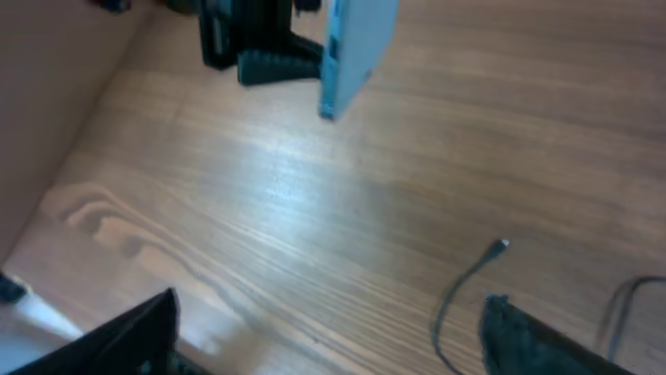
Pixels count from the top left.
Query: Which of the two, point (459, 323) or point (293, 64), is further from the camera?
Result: Point (459, 323)
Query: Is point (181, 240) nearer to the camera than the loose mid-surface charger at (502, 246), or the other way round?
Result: The loose mid-surface charger at (502, 246)
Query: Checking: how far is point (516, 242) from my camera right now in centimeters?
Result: ~42.7cm
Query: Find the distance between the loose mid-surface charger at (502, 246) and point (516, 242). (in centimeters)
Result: ~1.8cm
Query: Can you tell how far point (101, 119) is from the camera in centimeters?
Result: ~77.2cm
